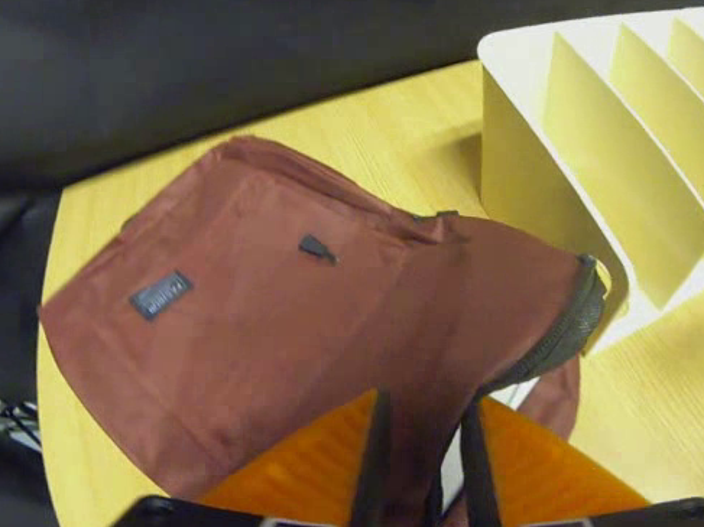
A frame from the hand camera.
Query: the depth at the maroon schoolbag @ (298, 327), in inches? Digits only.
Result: 13.9
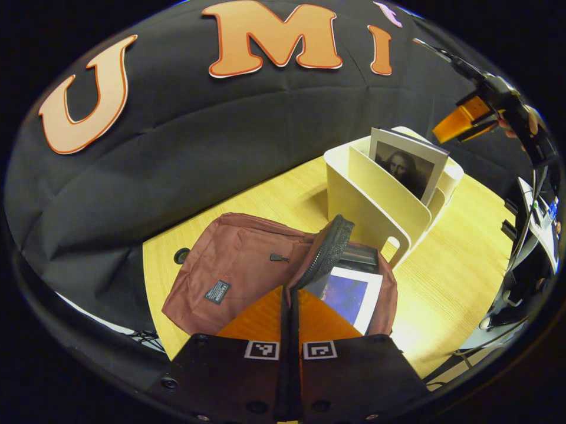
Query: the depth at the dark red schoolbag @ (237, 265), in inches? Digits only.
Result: 12.7
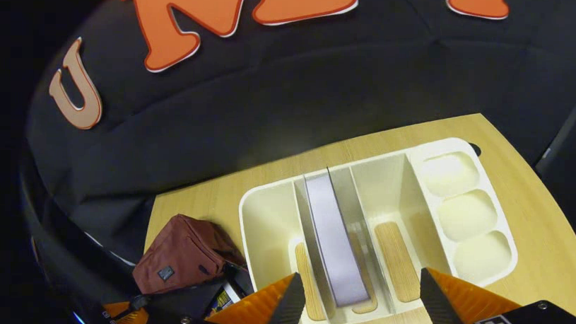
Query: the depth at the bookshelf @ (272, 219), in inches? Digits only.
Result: 15.0
